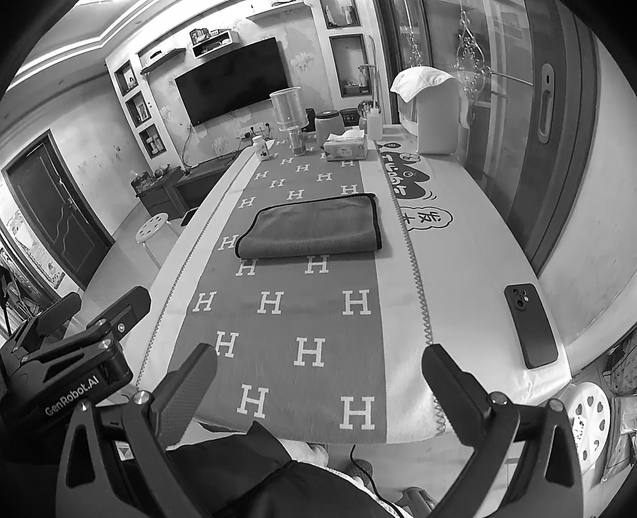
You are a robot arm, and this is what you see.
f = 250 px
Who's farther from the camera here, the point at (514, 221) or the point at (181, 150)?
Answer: the point at (181, 150)
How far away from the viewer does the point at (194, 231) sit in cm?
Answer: approx. 63.9 centimeters
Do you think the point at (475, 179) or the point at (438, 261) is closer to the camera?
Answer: the point at (438, 261)
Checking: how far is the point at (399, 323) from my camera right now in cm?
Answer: approx. 34.6 centimeters
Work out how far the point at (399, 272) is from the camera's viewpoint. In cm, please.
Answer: approx. 40.7 centimeters
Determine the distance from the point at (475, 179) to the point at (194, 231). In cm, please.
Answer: approx. 97.6 centimeters
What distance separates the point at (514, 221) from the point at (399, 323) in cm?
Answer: approx. 40.4 centimeters
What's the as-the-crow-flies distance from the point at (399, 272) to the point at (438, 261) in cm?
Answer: approx. 8.1 centimeters
